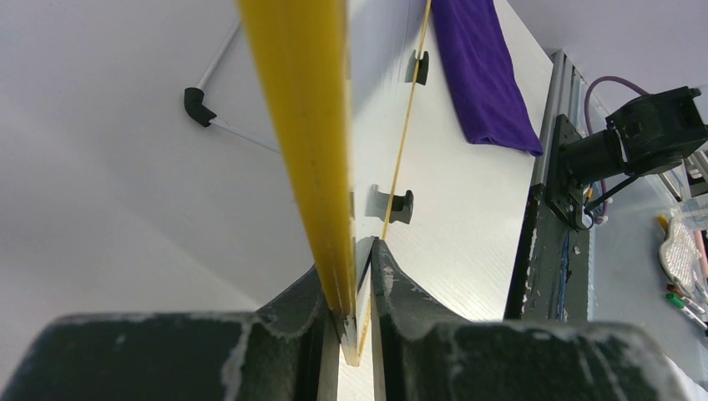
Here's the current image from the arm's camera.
In this image, the depth of point (157, 137) is roughly 20.5 cm.
The range from the camera to point (348, 271) is 7.8 cm.
The distance from point (133, 363) to point (348, 271) is 5.0 cm.
The image puts point (432, 190) at a depth of 33.0 cm.
The distance from the camera to point (349, 235) is 6.8 cm.
The z-distance from the camera to point (133, 363) is 3.1 cm.
Point (456, 293) sits 30.7 cm from the camera.
The straight-line distance between point (157, 137) and point (349, 235) is 18.4 cm.
